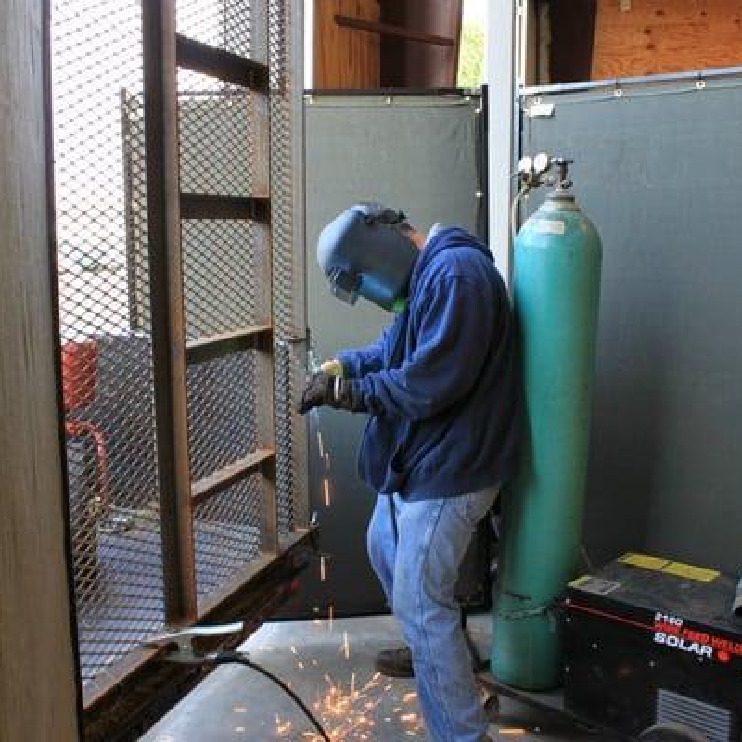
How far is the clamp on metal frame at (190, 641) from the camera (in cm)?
187.4
